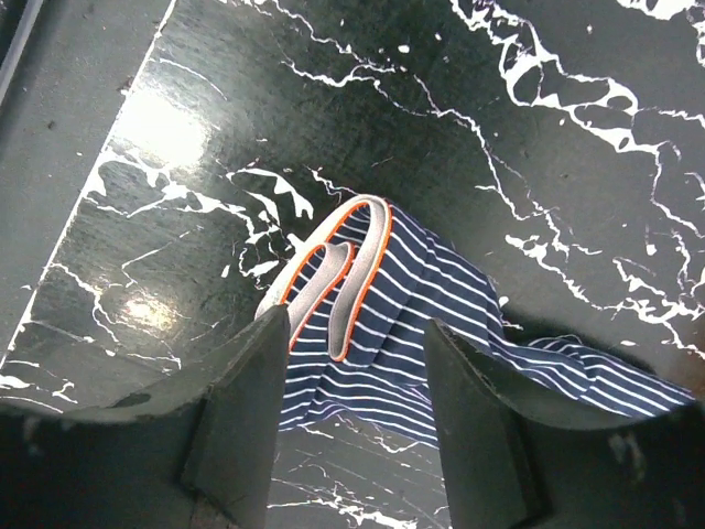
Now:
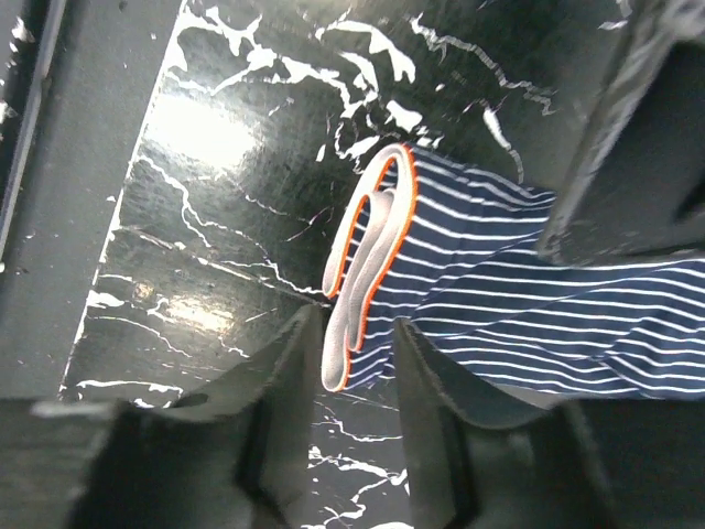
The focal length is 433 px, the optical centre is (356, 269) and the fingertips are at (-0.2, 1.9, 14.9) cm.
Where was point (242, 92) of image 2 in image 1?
[157, 216]
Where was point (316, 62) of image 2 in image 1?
[225, 198]
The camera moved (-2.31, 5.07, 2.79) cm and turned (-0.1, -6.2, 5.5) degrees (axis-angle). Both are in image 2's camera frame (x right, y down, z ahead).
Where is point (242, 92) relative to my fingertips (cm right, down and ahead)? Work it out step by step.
In image 1: (157, 216)
Lens distortion: small
Corrected for the turn = (157, 216) rotated by (0.1, 6.2, -5.5) degrees = (207, 234)
Disparity in y = 234 - 92 = 142 px
Pixels from centre = 234 - 269 = -35 px
Depth = (focal length · move down - pixels from centre · move ahead) / disparity = (433 · 5.07 - (-35) · 2.79) / 142 = (2195.31 - (-97.65)) / 142 = 2292.96 / 142 = 16.1 cm
Right of the camera = (x - centre x) · depth / focal length = (242 - 356) · 16.1 / 433 = -4.2 cm
Down from the camera = (y - centre y) · depth / focal length = (92 - 269) · 16.1 / 433 = -6.6 cm
From the fingertips = (right, down, depth) - fingertips = (-4.2, -6.6, 16.1) - (-0.2, 1.9, 14.9) = (-4.0, -8.5, 1.2) cm
Would closing now pinch that exact spot? no
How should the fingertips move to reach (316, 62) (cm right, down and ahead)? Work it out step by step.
In image 1: (225, 198)
Lens distortion: small
Corrected for the turn = (225, 198) rotated by (0.1, 6.2, -5.5) degrees = (269, 209)
Disparity in y = 209 - 62 = 147 px
Pixels from centre = 209 - 269 = -60 px
Depth = (focal length · move down - pixels from centre · move ahead) / disparity = (433 · 5.07 - (-60) · 2.79) / 147 = (2195.31 - (-167.4)) / 147 = 2362.71 / 147 = 16.1 cm
Right of the camera = (x - centre x) · depth / focal length = (316 - 356) · 16.1 / 433 = -1.5 cm
Down from the camera = (y - centre y) · depth / focal length = (62 - 269) · 16.1 / 433 = -7.7 cm
From the fingertips = (right, down, depth) - fingertips = (-1.5, -7.7, 16.1) - (-0.2, 1.9, 14.9) = (-1.3, -9.6, 1.2) cm
Would closing now pinch that exact spot? no
